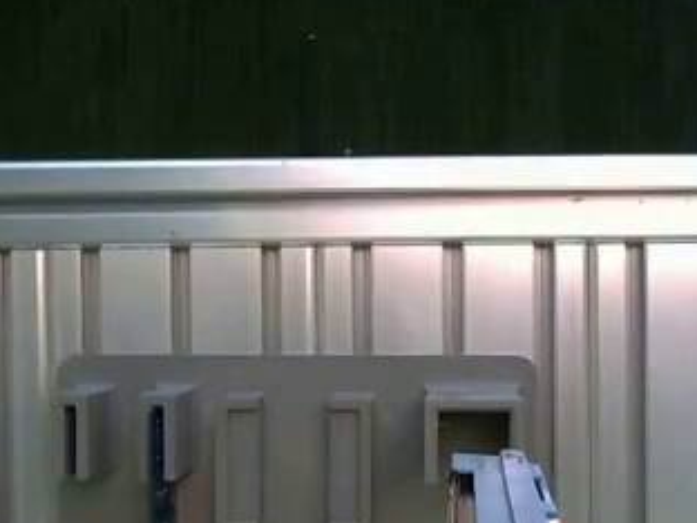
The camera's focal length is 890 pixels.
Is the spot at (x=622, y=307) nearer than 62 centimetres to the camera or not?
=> Yep
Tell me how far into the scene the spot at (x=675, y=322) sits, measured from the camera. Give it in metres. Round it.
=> Roughly 0.37 metres
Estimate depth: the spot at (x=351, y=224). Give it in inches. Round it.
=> Roughly 15 inches
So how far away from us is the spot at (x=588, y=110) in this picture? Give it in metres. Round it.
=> Roughly 1.17 metres
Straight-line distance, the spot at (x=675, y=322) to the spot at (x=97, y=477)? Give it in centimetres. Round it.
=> Roughly 25 centimetres
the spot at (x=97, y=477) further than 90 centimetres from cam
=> Nope
